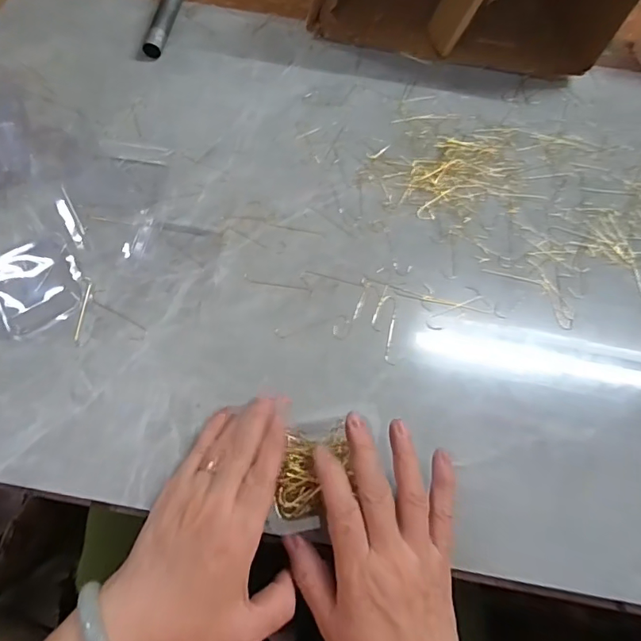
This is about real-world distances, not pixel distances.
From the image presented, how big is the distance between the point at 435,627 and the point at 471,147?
44.4cm

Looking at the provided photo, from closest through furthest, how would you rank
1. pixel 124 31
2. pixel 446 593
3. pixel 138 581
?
pixel 138 581
pixel 446 593
pixel 124 31

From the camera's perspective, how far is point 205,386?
38.4cm

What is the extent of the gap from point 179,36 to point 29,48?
0.180 meters

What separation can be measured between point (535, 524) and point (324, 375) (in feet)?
0.583

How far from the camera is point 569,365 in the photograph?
44.6cm

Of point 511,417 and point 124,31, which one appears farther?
point 124,31

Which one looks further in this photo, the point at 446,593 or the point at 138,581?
the point at 446,593

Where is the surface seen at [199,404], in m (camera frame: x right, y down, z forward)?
(-0.096, 0.061, 0.377)

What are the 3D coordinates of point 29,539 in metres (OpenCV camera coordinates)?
(-0.371, 0.270, 0.620)

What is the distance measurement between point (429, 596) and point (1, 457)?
29.7cm

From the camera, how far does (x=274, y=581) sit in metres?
0.328

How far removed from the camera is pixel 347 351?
41.3cm

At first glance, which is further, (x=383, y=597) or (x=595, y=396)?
(x=595, y=396)

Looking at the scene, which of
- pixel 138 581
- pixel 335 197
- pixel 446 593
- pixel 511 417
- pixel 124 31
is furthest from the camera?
pixel 124 31

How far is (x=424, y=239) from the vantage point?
1.560 feet

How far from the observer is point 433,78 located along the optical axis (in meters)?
0.588

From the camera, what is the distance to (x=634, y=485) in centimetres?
41.5

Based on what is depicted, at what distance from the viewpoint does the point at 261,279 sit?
0.430 m

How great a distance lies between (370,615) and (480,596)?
0.317 meters

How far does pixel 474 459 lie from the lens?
39.6 cm

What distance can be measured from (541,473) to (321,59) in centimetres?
49.9

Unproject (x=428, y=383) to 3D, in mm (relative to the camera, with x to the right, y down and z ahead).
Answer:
(85, 46, 417)
